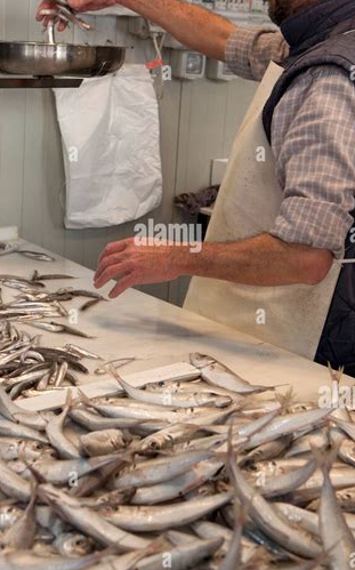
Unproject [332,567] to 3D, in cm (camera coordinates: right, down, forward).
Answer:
(24, 43, 136)

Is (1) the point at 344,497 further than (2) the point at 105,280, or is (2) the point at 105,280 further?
(2) the point at 105,280

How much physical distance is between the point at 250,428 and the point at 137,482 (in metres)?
0.29

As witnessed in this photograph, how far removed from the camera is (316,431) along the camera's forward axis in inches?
72.8

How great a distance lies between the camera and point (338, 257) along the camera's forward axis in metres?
2.47

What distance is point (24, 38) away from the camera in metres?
3.63

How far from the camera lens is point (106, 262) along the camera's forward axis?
241 centimetres

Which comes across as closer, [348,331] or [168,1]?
[348,331]

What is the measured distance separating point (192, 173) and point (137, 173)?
434 mm

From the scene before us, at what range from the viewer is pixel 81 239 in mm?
4050

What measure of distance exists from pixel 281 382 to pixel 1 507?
36.4 inches

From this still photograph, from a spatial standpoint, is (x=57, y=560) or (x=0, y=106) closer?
(x=57, y=560)

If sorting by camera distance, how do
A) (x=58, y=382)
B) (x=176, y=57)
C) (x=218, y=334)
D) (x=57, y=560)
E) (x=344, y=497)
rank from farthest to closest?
(x=176, y=57) → (x=218, y=334) → (x=58, y=382) → (x=344, y=497) → (x=57, y=560)

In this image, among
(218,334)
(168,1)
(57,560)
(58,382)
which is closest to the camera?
(57,560)

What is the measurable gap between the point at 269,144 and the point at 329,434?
111 centimetres

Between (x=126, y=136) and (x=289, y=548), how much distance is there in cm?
275

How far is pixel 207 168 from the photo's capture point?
4392 millimetres

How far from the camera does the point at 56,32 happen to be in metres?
3.49

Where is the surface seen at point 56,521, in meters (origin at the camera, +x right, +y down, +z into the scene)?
(-0.20, 0.39, 1.47)

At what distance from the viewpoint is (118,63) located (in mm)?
3259

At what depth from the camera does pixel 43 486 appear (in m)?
1.52

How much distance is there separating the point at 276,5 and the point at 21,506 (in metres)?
1.77

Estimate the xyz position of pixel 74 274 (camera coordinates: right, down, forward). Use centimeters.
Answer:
(-37, -4, 320)
